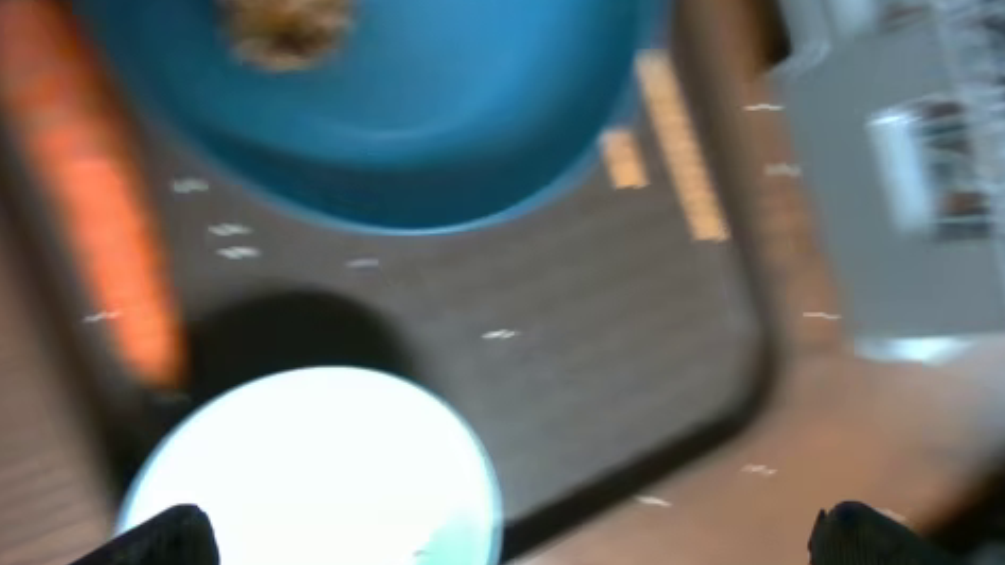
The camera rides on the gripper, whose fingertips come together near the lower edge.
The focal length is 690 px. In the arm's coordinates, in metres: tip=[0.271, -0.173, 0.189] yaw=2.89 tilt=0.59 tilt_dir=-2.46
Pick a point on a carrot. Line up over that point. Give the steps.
Carrot: pixel (35, 58)
Spot straight below the gripper: (351, 395)
Error right in the image ≈ -0.098 m
Error up in the image ≈ 0.110 m
Image right, in the arm's axes = (cos(yaw), sin(yaw)) = (cos(2.89), sin(2.89)) = (-0.969, 0.249)
Image up, in the arm's axes = (-sin(yaw), cos(yaw)) = (-0.249, -0.969)
Move = error right * image right + error up * image up = -0.098 * (-0.969, 0.249) + 0.110 * (-0.249, -0.969) = (0.068, -0.131) m
Target = tip + move = (0.271, -0.173) + (0.068, -0.131) = (0.339, -0.304) m
Distance to move = sqrt(0.068^2 + (-0.131)^2) = 0.148 m
Lined up already (within 0.02 m)? 0.148 >= 0.02, so no
